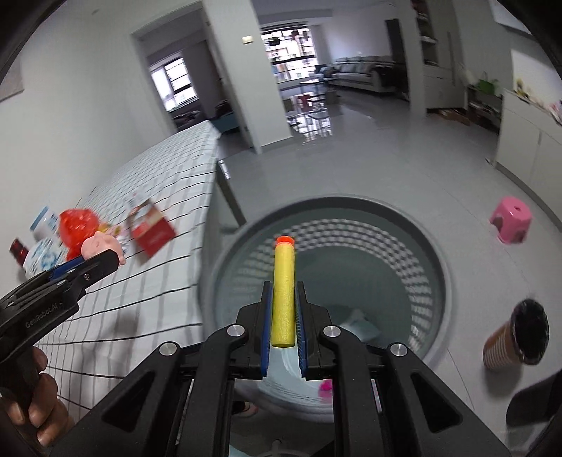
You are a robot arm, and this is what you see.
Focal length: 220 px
(1) which is deeper the spot at pixel (x=271, y=153) or the spot at pixel (x=148, y=325)
Solution: the spot at pixel (x=271, y=153)
(2) How far is the spot at pixel (x=330, y=61) from the spot at pixel (x=403, y=108)? Roughly is fine. Don't use digits.
Solution: four hundred seven centimetres
(3) Is the spot at pixel (x=403, y=108) less than 590 centimetres away from where the picture was taken? Yes or no?
Solution: yes
